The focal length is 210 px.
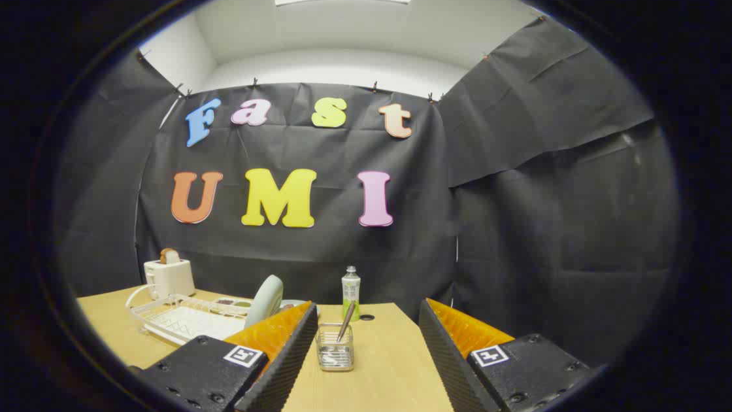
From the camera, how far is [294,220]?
36.85 inches

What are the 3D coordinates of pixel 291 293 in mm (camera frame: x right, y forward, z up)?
(-345, 840, -449)

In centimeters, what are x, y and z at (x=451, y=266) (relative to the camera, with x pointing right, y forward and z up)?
(44.3, 97.9, -35.2)

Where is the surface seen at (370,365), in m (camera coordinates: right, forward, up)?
(0.006, 0.316, -0.380)

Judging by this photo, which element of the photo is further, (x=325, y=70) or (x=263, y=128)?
(x=325, y=70)

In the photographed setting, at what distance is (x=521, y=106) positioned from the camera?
1.821 feet

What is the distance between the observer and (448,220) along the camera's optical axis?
104.3 centimetres

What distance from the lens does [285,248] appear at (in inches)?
35.14

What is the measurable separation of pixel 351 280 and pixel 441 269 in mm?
568

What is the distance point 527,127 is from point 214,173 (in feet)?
4.657

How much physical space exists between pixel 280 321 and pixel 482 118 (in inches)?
42.83

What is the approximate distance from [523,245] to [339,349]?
69.9 cm

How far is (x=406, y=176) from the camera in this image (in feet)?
3.509

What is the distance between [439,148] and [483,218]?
0.552 metres

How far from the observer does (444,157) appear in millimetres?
1127

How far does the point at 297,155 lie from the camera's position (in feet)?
3.293

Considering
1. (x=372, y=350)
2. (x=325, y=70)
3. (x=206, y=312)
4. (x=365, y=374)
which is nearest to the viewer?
(x=365, y=374)

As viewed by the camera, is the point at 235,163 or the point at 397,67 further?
the point at 397,67

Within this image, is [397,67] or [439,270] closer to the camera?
[439,270]

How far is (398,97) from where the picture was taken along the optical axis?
1.204m

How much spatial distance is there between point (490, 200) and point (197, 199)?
4.577 ft

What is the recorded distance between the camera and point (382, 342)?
1.413 ft

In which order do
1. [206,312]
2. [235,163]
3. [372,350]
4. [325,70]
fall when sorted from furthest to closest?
[325,70] > [235,163] > [206,312] > [372,350]
